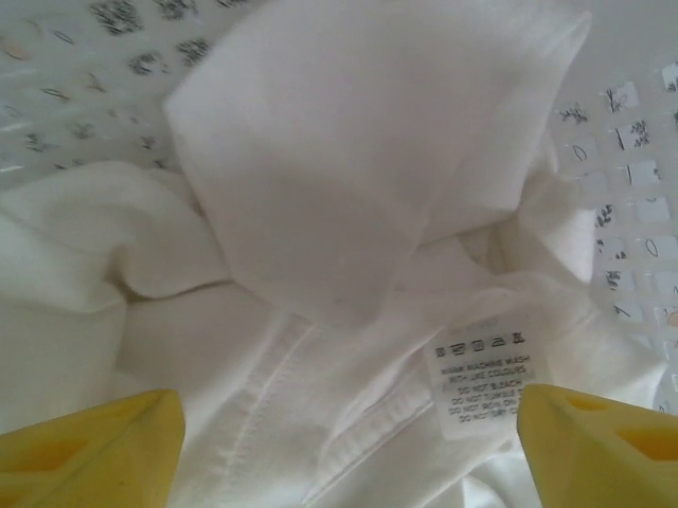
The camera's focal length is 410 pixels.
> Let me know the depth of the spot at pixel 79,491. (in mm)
~60 millimetres
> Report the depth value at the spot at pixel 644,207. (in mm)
~110 millimetres
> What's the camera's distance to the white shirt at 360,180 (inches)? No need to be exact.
~4 inches
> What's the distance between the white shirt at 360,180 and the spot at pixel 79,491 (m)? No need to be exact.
~0.07 metres
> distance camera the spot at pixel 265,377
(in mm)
~107 millimetres
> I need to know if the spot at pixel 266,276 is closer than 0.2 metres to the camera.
yes
